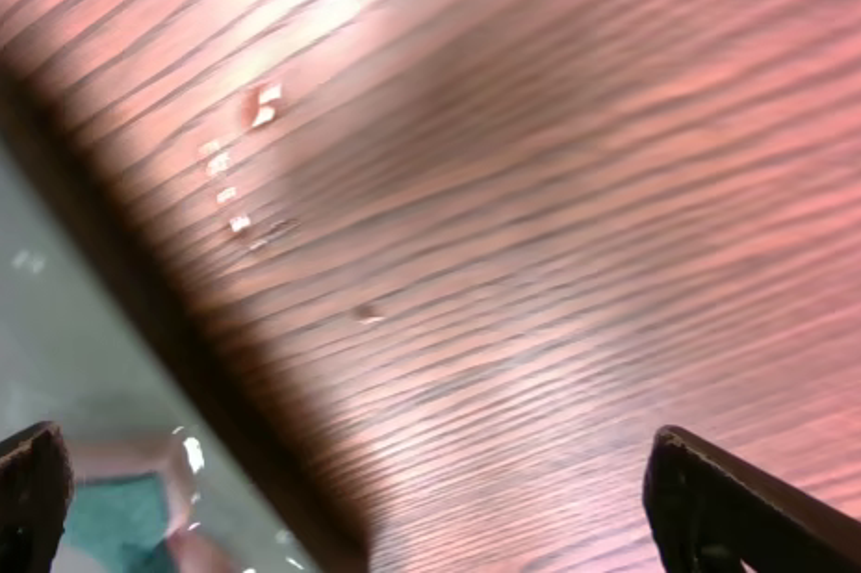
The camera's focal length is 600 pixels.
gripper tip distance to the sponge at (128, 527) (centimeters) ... 16
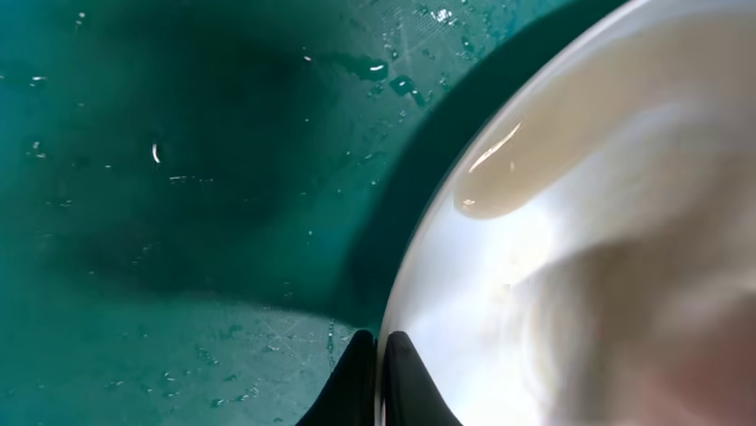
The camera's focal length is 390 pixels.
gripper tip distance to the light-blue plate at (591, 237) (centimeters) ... 7
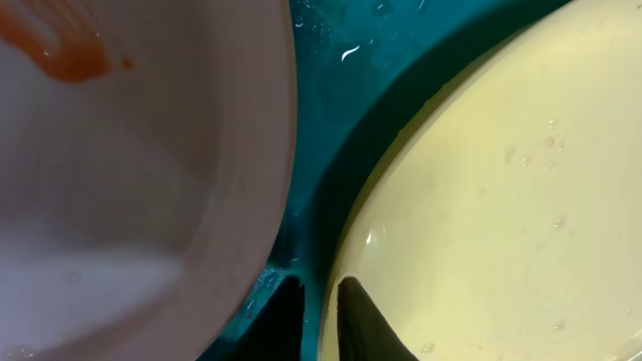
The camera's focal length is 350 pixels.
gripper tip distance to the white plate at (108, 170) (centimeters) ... 6
